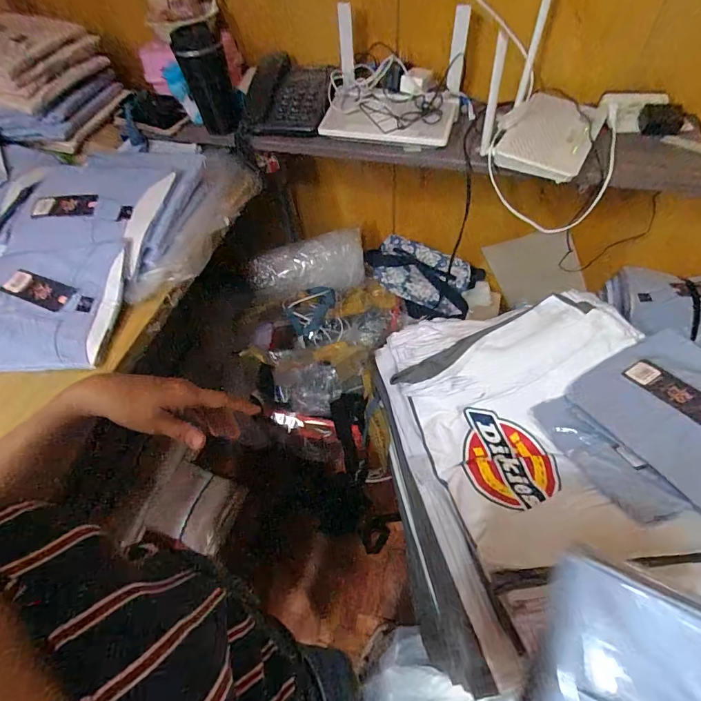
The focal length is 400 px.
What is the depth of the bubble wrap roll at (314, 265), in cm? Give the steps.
Opposite edges: (249, 276), (363, 257)
True size ≈ 28.7 cm
Size in pixels = √((363 − 249)² + (276 − 257)²) = 116 px
Distance from the camera = focal length × true size / size in pixels = 400 × 28.7 / 116 = 99.0 cm
